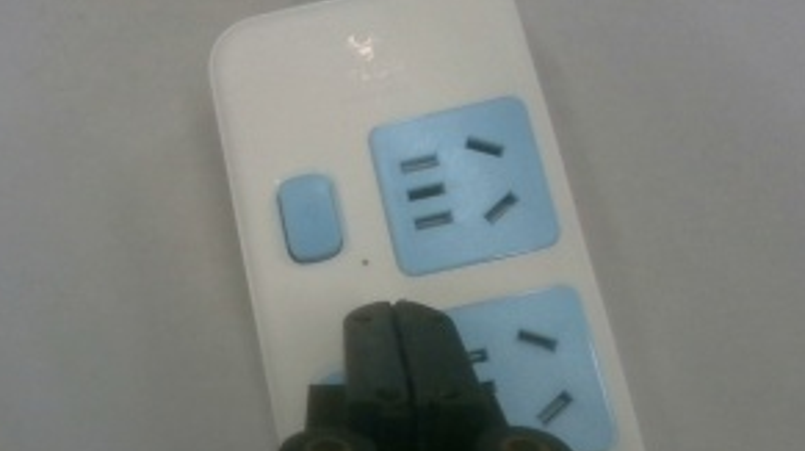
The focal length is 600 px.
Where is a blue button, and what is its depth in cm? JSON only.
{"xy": [308, 211], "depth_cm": 12.5}
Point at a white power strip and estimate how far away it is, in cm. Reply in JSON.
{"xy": [399, 181], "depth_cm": 12.5}
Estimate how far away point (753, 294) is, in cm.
14.7
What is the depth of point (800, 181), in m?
0.150
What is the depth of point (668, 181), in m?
0.152
